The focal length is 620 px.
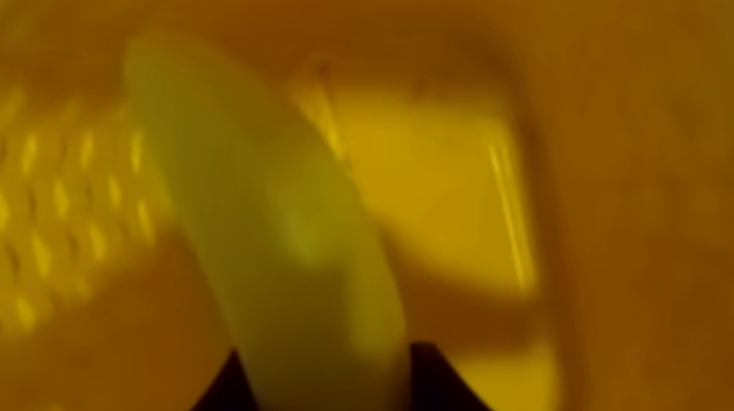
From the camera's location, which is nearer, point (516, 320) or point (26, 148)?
point (26, 148)

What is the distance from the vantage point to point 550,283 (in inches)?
7.94

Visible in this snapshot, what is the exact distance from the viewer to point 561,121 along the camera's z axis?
199 millimetres

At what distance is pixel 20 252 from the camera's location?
15.6cm

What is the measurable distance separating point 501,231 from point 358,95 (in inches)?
2.50

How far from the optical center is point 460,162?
7.84 inches

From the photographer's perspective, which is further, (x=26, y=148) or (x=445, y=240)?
(x=445, y=240)

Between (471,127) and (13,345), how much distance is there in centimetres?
15.5

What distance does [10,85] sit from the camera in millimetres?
138

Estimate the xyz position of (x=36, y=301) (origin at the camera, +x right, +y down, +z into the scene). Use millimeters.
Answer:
(-96, 27, 160)

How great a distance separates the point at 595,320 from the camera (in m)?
0.202

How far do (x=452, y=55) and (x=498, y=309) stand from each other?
0.270 ft

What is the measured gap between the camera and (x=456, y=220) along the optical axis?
0.200 m

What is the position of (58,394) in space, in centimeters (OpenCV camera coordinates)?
(-9.1, 5.5, 16.2)

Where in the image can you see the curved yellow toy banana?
(283, 262)

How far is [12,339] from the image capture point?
6.00 inches
